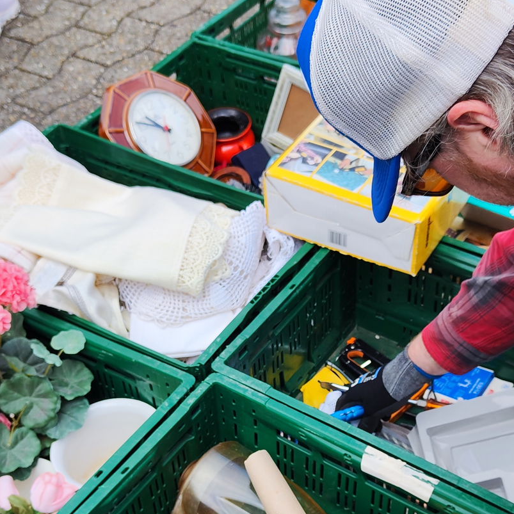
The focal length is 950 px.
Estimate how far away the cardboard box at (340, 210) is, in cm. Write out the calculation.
Edges: (271, 162), (435, 247)
Actual size ~ 29.8 cm
Size in pixels = sqrt((435 - 271)**2 + (247 - 162)**2) = 185 px
Distance = focal length * actual size / size in pixels = 950 * 29.8 / 185 = 153.0 cm
